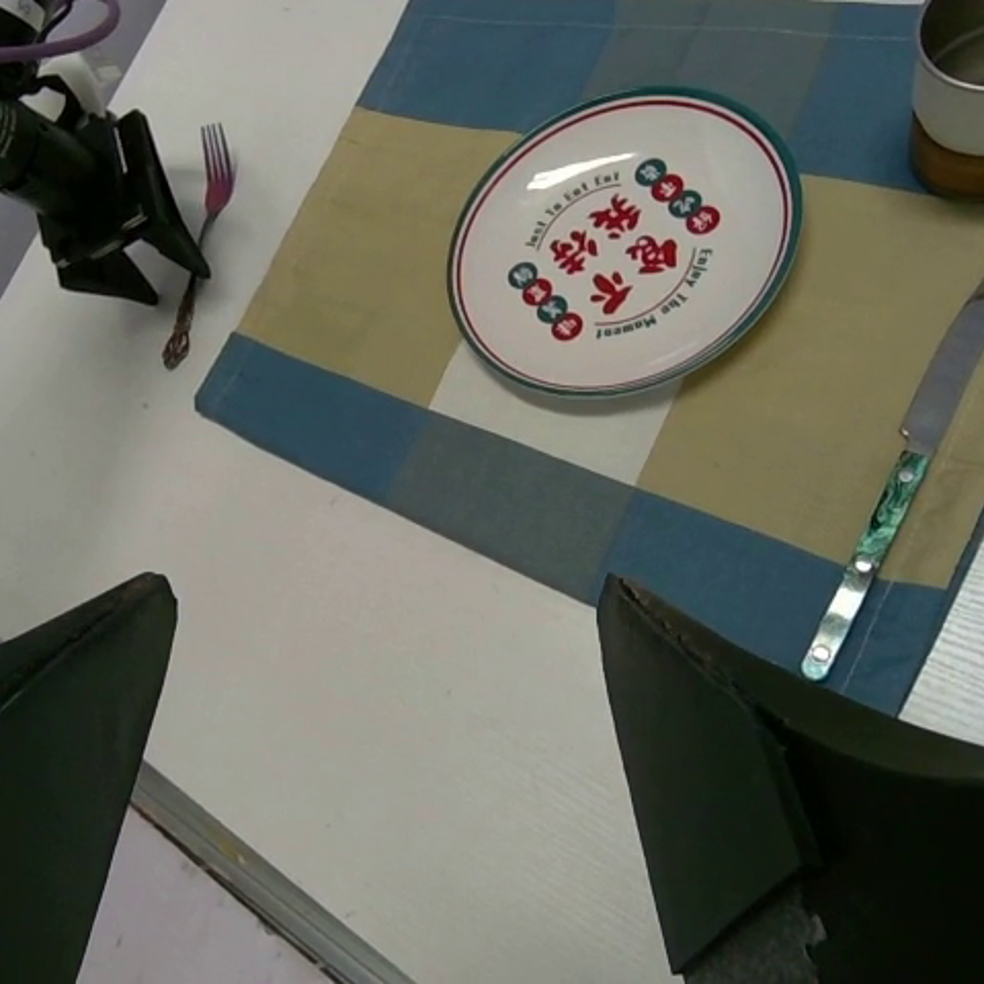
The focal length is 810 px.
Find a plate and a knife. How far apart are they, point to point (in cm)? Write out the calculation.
Plate: at (626, 244), depth ~ 46.9 cm
Knife: at (962, 347), depth ~ 37.5 cm
Gap across the image ~ 15.6 cm
Depth gap = 46.9 - 37.5 = 9.4 cm
Straight-line distance = sqrt(gap across the image**2 + depth gap**2) = sqrt(15.6**2 + 9.4**2) = 18.2 cm
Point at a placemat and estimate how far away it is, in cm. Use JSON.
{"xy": [726, 486], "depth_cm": 40.4}
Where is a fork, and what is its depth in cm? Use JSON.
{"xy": [220, 165], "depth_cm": 65.0}
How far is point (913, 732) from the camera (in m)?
0.080
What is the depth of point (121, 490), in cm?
59.9
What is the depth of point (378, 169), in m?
0.578
